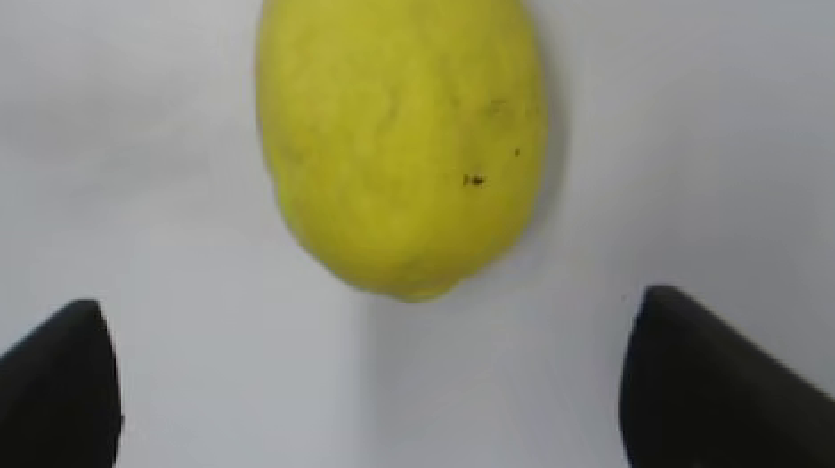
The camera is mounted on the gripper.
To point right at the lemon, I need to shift 0.006 metres to the right and 0.023 metres up.
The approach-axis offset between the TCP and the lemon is 0.051 metres.
